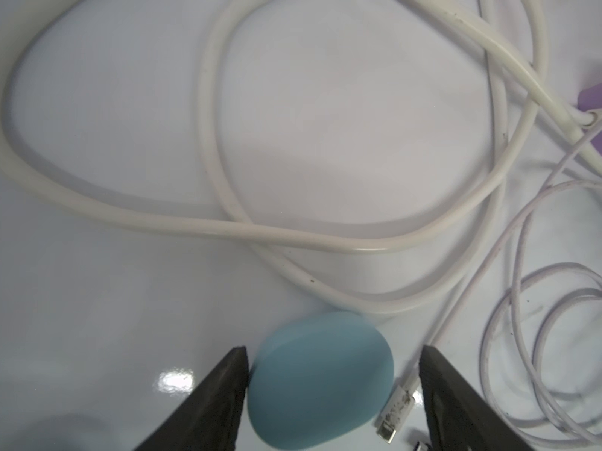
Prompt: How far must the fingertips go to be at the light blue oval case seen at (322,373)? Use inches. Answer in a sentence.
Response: The fingertips are 0.3 inches from the light blue oval case seen at (322,373).

